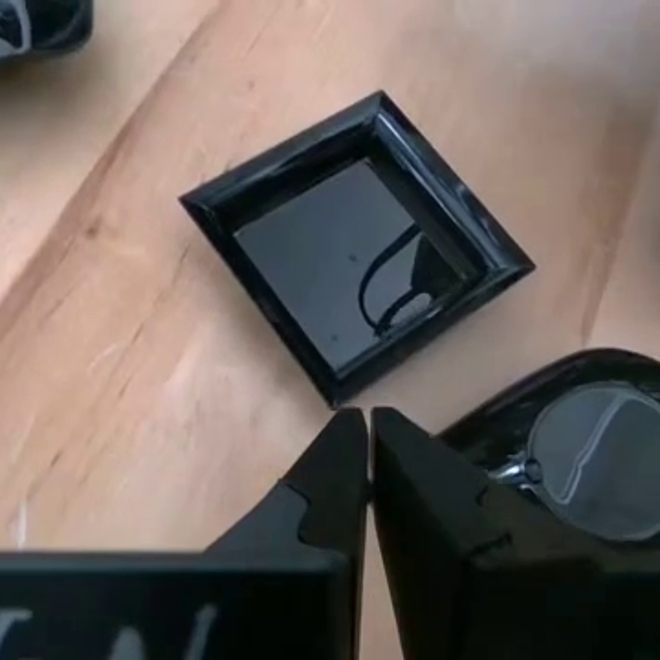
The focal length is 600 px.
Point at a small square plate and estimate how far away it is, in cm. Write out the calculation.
Pixel: (367, 250)
Edge pixels: (288, 139), (432, 336)
Span in pixels = √((432 − 288)² + (336 − 139)²) = 244 px
Physical span ≈ 6.2 cm
Depth = focal length × physical span ÷ span in pixels = 600 × 6.2 ÷ 244 = 15.2 cm
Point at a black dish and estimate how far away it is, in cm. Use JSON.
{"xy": [602, 437], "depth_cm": 14.0}
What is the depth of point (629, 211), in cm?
17.2
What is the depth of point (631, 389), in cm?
14.3
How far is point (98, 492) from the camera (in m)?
0.132
